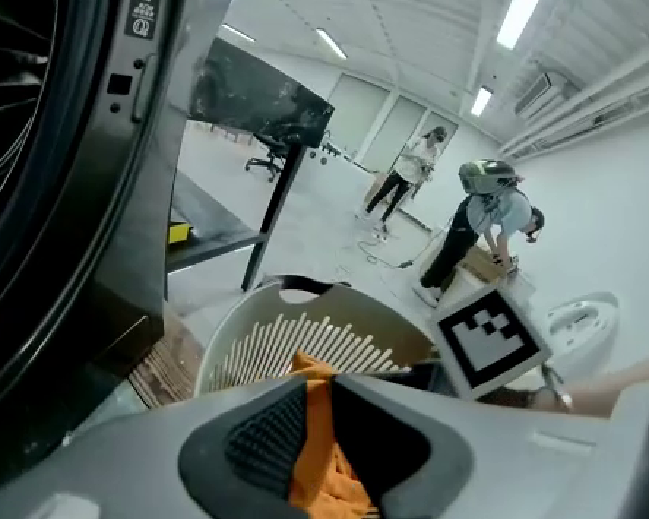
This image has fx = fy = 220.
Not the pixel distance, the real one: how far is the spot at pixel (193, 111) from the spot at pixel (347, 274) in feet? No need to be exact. 5
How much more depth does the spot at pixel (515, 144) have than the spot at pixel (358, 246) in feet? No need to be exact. 3
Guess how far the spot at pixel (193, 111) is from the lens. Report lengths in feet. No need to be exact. 1
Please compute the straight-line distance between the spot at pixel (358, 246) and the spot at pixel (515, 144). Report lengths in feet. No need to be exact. 13
